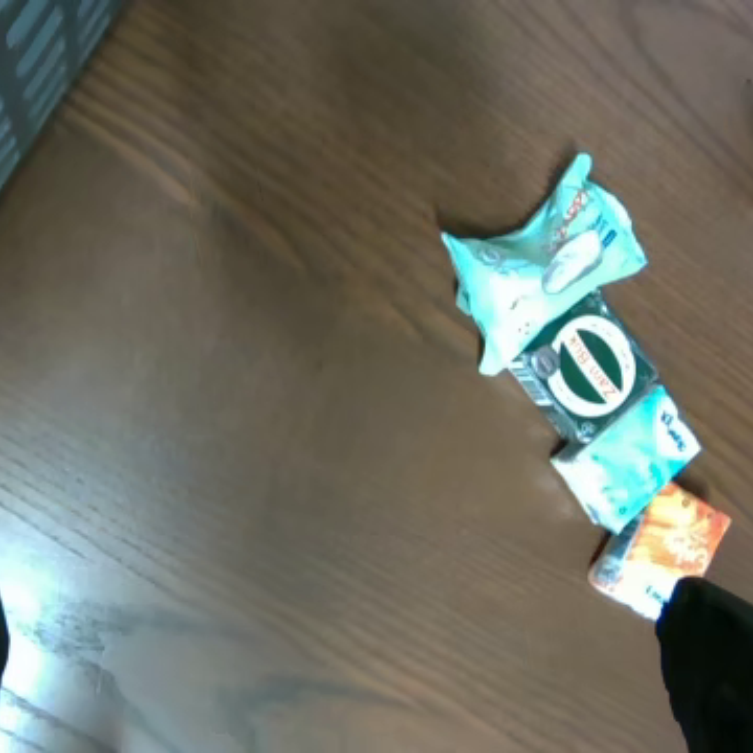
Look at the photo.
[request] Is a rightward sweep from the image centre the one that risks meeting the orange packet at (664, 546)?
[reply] yes
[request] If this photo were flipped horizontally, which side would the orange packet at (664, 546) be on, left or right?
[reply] left
